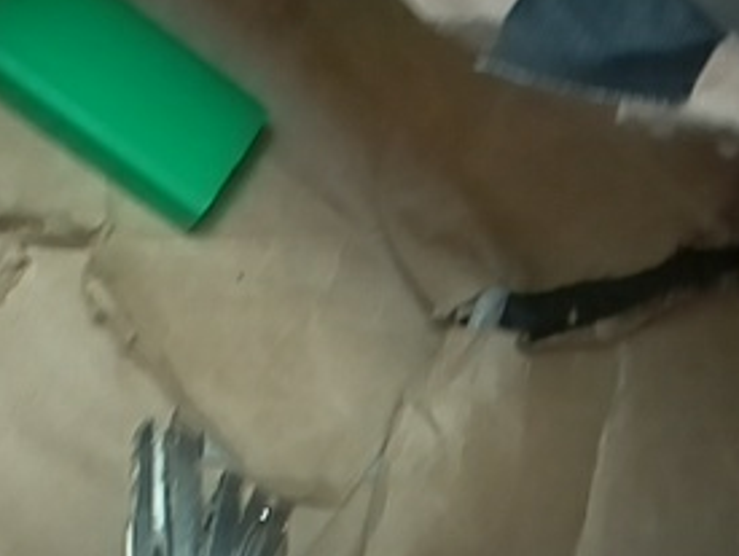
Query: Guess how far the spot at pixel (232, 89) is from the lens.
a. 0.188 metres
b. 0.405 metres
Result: a
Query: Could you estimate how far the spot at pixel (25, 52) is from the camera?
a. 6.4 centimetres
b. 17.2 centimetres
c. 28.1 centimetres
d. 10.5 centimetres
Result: b
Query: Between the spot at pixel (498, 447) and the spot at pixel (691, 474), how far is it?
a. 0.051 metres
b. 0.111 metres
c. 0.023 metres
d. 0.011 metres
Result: a
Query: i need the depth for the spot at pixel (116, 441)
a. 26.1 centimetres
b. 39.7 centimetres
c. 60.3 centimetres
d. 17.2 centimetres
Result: d
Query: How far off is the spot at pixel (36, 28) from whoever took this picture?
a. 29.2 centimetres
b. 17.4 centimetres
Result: b
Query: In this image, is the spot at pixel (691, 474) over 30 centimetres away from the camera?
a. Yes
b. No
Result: b
